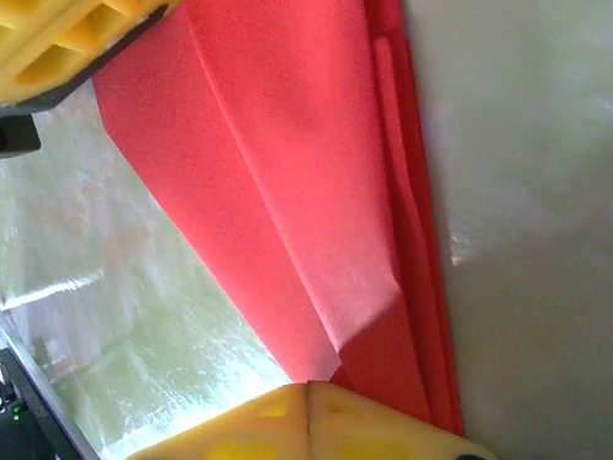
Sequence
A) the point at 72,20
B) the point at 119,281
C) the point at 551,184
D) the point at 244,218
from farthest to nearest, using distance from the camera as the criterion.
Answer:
the point at 119,281 > the point at 244,218 > the point at 72,20 > the point at 551,184

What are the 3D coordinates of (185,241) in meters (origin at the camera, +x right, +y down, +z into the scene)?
(-0.030, 0.003, 0.120)

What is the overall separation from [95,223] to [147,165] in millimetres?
58

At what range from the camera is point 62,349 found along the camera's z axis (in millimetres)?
262

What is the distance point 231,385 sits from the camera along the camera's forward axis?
0.403 feet

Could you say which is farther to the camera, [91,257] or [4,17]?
[91,257]

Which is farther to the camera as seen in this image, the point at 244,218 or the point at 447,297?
the point at 244,218

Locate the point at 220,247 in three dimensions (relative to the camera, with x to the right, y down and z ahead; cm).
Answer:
(-1.9, 0.4, 10.5)

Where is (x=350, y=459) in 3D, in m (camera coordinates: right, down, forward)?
(0.006, 0.032, 0.067)

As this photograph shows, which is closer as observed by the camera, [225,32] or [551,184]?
[551,184]

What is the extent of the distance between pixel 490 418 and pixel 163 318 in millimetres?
102

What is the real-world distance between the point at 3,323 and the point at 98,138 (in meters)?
0.358

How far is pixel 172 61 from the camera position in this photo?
0.097 metres

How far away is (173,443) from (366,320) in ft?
0.112

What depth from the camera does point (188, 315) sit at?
0.130 metres

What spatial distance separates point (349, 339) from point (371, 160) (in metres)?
0.032

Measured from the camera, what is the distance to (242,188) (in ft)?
0.304

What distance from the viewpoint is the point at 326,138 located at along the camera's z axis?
7.3cm

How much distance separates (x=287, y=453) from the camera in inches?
2.63

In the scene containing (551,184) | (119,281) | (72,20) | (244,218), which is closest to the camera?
(551,184)

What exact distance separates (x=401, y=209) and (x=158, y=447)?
0.049 metres

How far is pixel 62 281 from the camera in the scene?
22.1 centimetres

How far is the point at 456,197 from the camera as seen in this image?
0.203 feet
